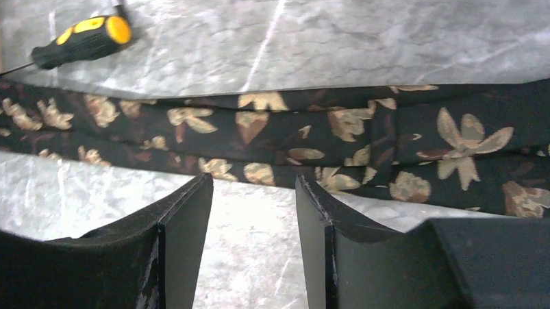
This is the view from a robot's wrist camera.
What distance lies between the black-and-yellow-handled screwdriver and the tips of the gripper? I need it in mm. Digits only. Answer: 142
